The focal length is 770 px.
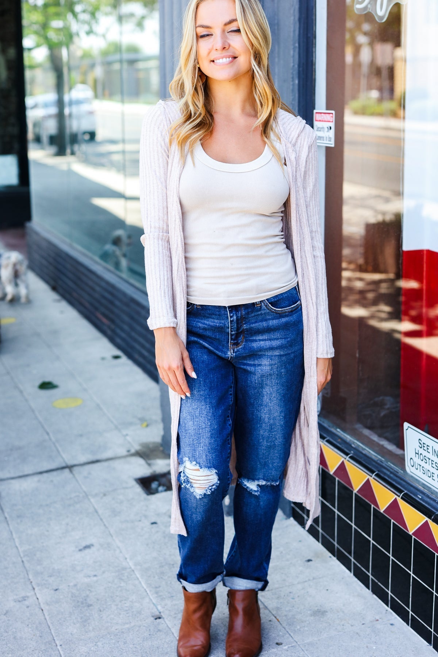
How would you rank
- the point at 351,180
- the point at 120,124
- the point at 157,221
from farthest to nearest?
the point at 120,124
the point at 351,180
the point at 157,221

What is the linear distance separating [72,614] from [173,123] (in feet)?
6.31

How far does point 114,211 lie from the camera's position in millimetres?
6680

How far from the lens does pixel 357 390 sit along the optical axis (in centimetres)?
371

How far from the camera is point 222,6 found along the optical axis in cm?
229

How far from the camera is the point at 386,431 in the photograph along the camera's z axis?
3354 mm

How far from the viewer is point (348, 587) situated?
3174 millimetres

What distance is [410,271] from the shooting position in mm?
3143

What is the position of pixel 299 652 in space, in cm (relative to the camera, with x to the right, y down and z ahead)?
(29, 117, 278)

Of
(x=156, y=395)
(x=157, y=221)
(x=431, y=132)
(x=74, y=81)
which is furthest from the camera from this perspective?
(x=74, y=81)

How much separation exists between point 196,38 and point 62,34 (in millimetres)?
6376

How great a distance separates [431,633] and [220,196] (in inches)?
68.8

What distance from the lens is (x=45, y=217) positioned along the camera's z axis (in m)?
9.18

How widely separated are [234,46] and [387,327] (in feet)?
5.92

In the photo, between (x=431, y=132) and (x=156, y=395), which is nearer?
(x=431, y=132)

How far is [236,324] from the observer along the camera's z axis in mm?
2412

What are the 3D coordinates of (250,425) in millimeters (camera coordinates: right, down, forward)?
(105, 323, 2564)

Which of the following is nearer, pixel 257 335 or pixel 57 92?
pixel 257 335

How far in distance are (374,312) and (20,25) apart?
31.9ft

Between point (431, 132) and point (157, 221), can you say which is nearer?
point (157, 221)

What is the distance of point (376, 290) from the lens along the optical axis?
13.2 feet

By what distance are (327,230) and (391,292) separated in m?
0.61

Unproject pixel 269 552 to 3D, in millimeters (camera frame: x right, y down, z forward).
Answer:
(182, 812, 2789)
